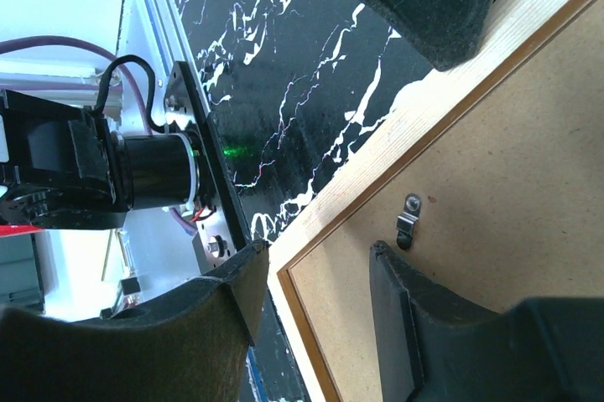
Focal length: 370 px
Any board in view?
Yes
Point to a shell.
I can't see the shell here.
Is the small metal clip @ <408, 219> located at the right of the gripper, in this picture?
Yes
